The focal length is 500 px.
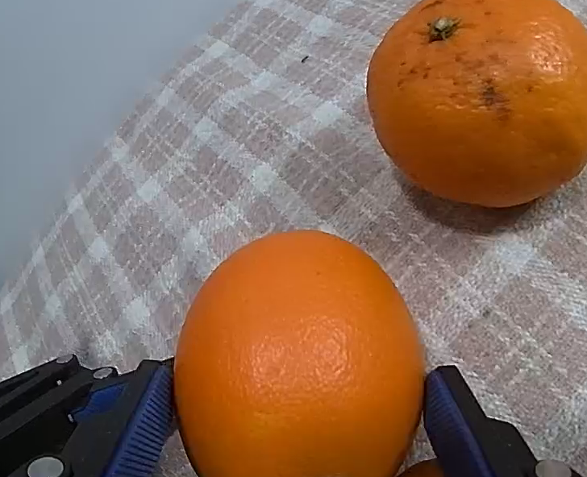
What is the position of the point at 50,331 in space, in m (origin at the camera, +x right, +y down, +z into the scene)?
(-0.123, 0.047, 0.226)

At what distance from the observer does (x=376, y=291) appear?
0.111m

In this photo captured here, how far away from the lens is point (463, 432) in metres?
0.089

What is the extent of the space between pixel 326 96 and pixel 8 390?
0.558 ft

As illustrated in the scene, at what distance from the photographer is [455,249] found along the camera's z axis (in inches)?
5.76

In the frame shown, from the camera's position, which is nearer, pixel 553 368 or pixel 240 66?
pixel 553 368

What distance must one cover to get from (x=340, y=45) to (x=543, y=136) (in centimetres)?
12.6

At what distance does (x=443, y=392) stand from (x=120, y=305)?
149 mm

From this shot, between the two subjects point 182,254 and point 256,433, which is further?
point 182,254

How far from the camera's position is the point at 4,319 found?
10.17 inches

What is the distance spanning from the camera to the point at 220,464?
0.098 meters

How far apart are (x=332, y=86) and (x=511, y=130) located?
0.105 metres

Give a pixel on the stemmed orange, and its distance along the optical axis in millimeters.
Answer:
[487,93], 110 millimeters

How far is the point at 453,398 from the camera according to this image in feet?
0.325

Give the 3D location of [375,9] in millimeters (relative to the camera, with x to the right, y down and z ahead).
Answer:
(38, -107, 212)

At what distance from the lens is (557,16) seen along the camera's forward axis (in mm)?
111

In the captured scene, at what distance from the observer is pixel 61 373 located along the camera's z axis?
16.1 cm

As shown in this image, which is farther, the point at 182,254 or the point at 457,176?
the point at 182,254
